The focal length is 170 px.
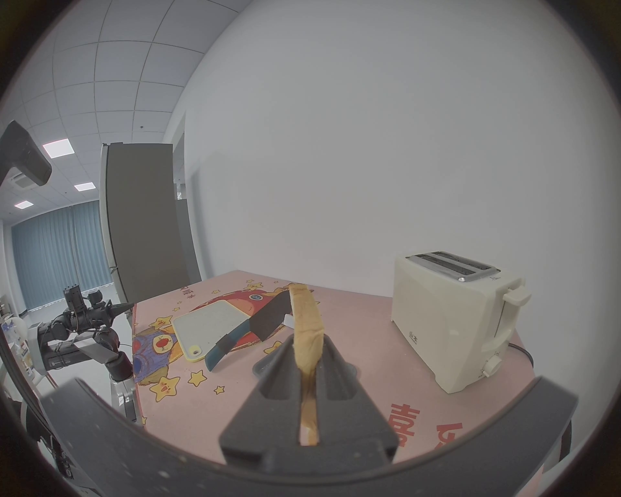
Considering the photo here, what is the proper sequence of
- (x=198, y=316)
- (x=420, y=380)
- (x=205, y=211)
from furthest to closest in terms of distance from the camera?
(x=205, y=211), (x=198, y=316), (x=420, y=380)

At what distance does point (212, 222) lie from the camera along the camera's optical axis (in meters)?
1.065

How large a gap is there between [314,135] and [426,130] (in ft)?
1.088

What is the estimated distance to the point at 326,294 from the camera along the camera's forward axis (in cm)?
53.9

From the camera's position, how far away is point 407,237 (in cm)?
39.6

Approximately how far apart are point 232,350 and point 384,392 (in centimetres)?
29.9

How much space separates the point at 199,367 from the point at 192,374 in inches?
0.83

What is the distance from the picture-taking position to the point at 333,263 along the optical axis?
1.802 feet

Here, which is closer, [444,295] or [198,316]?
[444,295]

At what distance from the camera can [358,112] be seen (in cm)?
38.7

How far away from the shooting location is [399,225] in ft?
1.319

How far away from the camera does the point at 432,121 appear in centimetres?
29.1

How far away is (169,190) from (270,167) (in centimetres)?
83.4

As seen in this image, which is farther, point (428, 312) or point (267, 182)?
point (267, 182)

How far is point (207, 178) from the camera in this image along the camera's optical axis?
3.293 feet

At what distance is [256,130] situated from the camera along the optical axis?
635 millimetres

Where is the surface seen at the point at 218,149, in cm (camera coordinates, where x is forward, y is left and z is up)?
(85.9, 56.2, 61.1)

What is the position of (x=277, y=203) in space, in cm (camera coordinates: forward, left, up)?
(64.6, 12.9, 17.8)

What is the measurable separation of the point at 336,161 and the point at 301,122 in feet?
0.685

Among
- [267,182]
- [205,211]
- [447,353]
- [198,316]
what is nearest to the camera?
[447,353]

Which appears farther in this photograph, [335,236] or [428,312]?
[335,236]

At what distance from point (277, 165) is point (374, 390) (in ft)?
2.322

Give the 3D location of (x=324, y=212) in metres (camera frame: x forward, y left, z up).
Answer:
(0.530, -0.046, 0.116)
